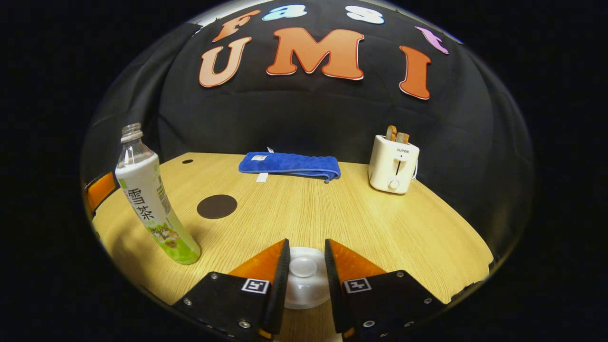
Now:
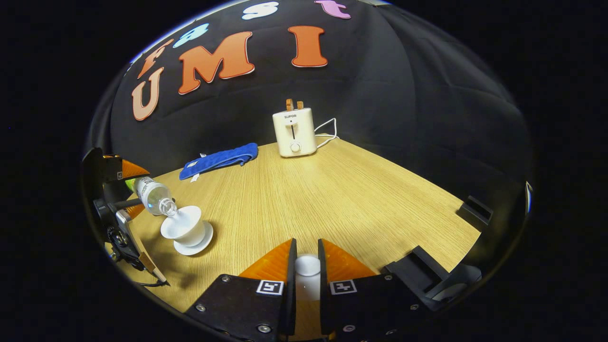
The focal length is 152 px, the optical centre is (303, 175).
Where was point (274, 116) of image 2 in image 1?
[382, 141]
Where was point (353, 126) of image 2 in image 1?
[429, 170]
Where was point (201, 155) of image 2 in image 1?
[269, 149]
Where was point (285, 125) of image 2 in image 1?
[393, 158]
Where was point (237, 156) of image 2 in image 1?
[322, 170]
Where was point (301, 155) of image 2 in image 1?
[393, 192]
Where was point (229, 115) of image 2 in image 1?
[320, 118]
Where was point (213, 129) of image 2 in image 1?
[294, 126]
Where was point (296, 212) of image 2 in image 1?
[410, 266]
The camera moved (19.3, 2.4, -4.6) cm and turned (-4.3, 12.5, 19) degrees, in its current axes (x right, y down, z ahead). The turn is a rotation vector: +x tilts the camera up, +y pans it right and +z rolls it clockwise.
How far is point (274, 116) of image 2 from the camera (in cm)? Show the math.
Match in image 1: (382, 141)
Lens distortion: too large to triangulate
Depth by eye: about 46.0 cm
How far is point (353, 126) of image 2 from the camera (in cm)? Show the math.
Match in image 1: (429, 170)
Lens distortion: too large to triangulate
Depth by eye: about 73.9 cm
